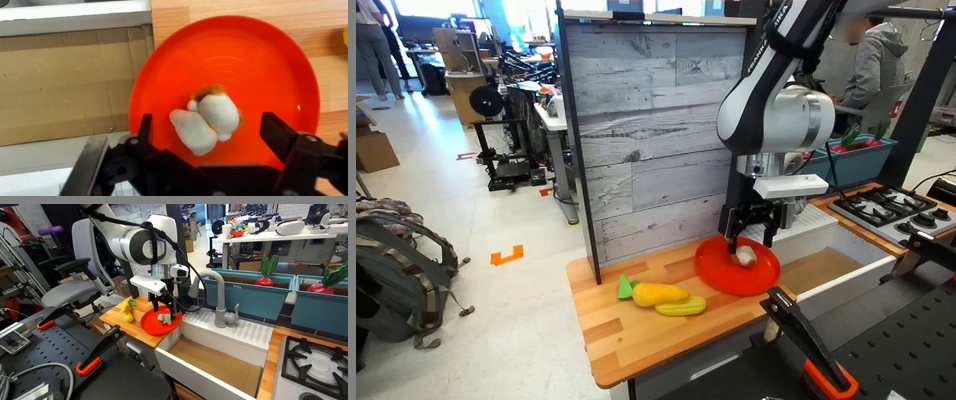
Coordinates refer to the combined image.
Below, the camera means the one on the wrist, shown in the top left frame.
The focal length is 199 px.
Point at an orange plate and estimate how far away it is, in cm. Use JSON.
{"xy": [244, 59], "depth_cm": 20.7}
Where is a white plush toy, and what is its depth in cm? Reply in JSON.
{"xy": [219, 113], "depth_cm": 17.7}
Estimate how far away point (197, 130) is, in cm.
18.3
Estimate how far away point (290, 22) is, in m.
0.22
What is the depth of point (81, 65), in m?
0.30
